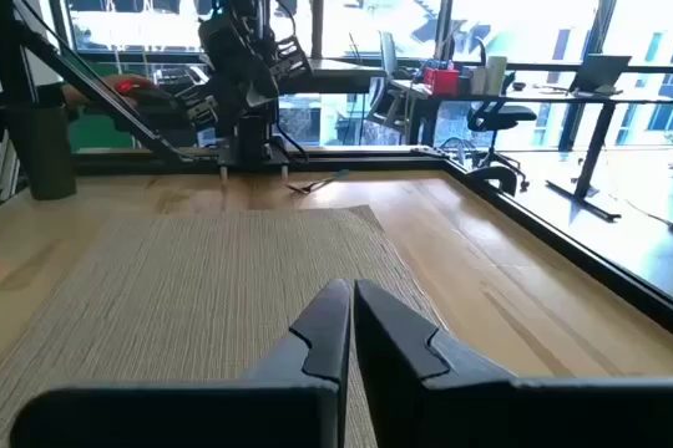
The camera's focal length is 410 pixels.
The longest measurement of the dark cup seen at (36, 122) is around 13.1 cm.
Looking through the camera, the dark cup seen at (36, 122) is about 55.0 cm away.
